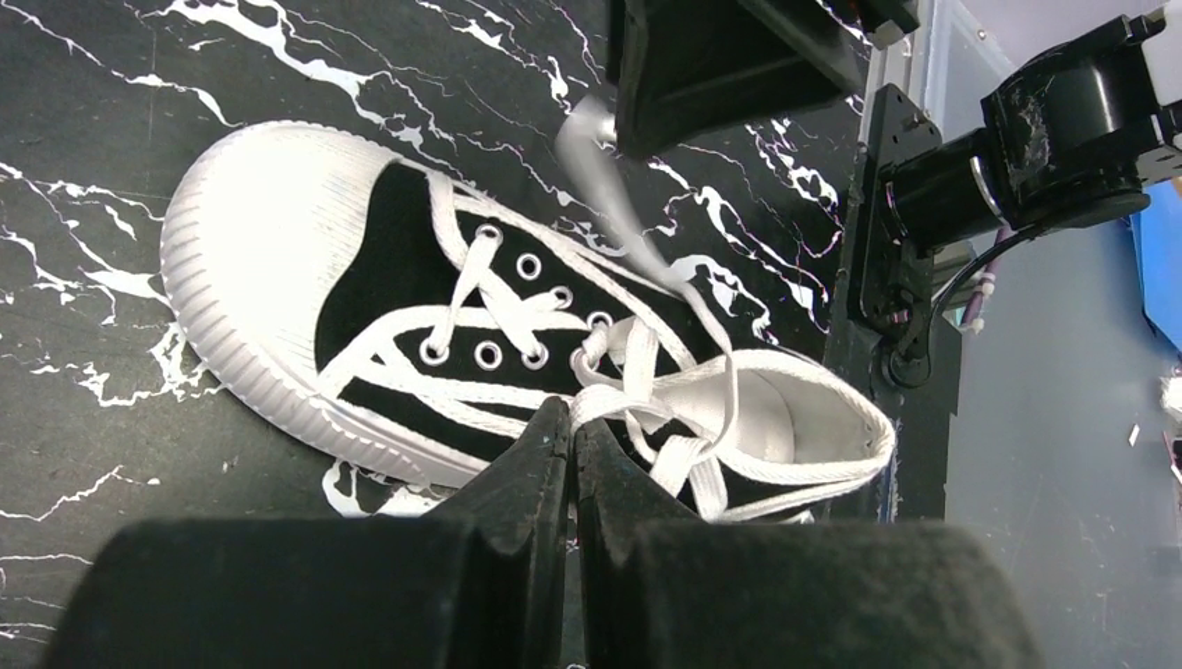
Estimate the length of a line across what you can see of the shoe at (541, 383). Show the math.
Real size ≈ 21.0 cm
Endpoints: (166, 215), (807, 503)
Size in pixels = √((807 - 166)² + (503 - 215)²) = 703 px
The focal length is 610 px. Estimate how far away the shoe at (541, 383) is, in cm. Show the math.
Depth = focal length · real size / size in pixels = 610 · 21.0 / 703 = 18.2 cm
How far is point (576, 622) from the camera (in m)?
0.226
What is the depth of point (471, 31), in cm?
25.9
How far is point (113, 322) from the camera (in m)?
0.172
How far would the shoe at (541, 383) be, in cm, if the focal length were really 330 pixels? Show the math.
Depth = focal length · real size / size in pixels = 330 · 21.0 / 703 = 9.9 cm
